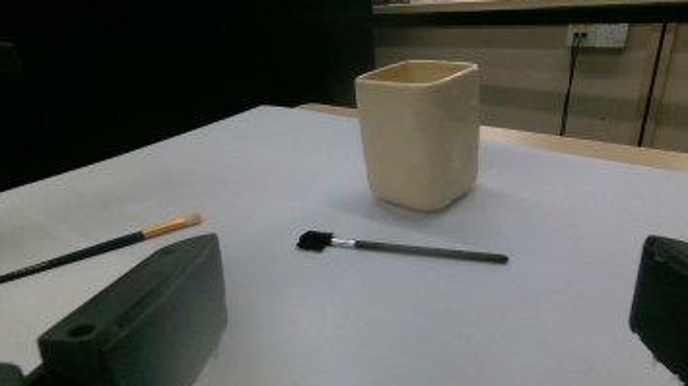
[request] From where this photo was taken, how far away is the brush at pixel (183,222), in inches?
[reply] 15.0 in
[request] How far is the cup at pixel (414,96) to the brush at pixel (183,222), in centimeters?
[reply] 23.7 cm
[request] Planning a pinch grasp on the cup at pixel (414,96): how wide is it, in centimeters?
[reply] 9.8 cm
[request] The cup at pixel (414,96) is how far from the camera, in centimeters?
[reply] 30.4 cm
